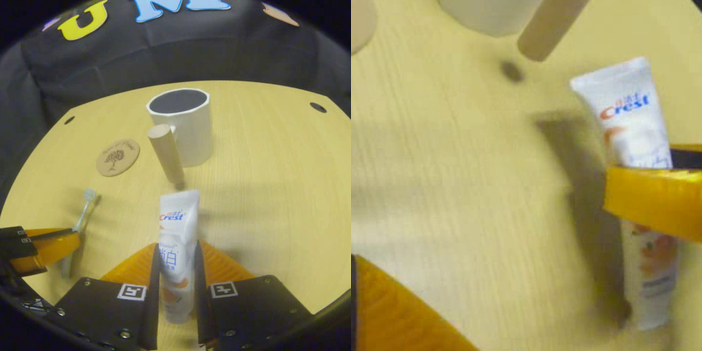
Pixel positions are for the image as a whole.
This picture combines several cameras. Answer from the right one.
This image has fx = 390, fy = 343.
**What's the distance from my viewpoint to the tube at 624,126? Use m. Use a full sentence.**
The distance from the camera to the tube at 624,126 is 0.203 meters.

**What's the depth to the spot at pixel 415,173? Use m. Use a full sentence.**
The range from the camera to the spot at pixel 415,173 is 0.186 meters.

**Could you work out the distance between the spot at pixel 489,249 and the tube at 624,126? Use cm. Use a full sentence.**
Taking depth into account, the spot at pixel 489,249 and the tube at 624,126 are 10.1 centimeters apart.

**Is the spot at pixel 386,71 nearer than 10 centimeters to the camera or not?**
No

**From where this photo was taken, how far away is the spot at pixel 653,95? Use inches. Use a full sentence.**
Looking through the camera, the spot at pixel 653,95 is about 8.2 inches away.

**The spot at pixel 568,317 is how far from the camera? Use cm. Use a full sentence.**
The range from the camera to the spot at pixel 568,317 is 21.6 centimeters.

